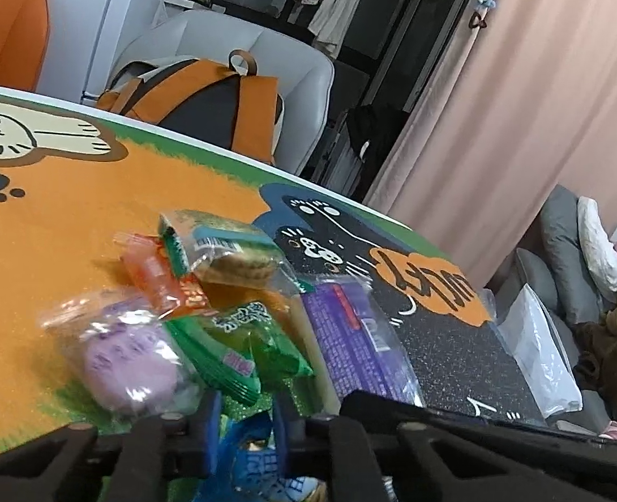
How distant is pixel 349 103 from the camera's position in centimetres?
321.0

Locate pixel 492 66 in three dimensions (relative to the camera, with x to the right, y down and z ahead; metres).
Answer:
(0.729, -0.722, 1.420)

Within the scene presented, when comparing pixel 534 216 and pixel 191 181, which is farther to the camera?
pixel 534 216

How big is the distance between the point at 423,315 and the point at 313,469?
0.853ft

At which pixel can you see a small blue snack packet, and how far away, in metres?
(258,467), 0.119 metres

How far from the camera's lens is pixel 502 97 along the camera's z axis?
58.80 inches

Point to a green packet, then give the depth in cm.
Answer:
[247, 351], 17.0 cm

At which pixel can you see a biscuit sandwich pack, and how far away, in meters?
(230, 255), 0.209 meters

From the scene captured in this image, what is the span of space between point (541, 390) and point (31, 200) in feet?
4.388

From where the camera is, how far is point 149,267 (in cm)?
19.6

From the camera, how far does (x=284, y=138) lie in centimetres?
77.0

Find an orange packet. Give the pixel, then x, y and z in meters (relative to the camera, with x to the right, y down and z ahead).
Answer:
(162, 277), at (-0.070, 0.012, 0.194)

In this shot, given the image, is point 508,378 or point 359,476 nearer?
point 359,476

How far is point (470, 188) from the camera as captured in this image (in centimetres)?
167.7

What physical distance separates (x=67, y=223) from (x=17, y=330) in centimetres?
9.8

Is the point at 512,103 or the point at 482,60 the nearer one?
the point at 482,60

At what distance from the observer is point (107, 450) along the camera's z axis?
0.079m

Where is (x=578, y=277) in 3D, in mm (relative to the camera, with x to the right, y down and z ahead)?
(1262, 84, 1666)

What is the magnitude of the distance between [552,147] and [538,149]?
9.5cm

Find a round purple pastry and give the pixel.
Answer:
[131,368]

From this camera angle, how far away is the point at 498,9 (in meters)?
1.291

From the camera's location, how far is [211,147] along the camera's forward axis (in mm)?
459
